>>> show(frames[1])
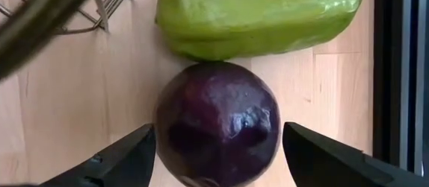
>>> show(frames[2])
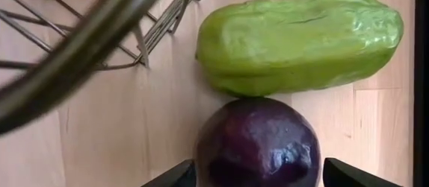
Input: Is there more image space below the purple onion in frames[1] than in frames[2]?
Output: yes
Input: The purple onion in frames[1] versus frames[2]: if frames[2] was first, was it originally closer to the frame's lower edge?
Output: yes
